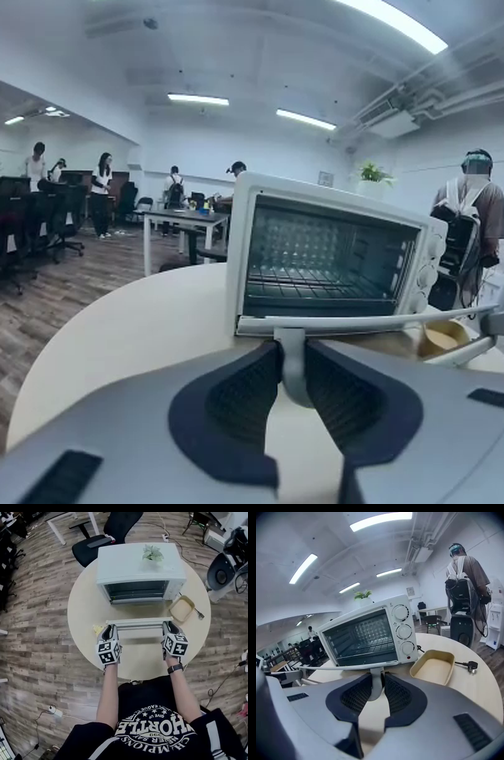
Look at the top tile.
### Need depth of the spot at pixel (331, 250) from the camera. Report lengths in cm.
Maybe 52.4 cm.

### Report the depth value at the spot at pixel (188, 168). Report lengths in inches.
Approximately 172.2 in.

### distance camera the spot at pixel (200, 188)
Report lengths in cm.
The depth is 453.5 cm.

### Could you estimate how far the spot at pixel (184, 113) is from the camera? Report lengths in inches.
I'd estimate 155.0 in.

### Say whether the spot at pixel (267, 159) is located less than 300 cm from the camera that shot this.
no

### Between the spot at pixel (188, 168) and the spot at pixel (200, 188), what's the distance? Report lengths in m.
My estimate is 0.576 m.

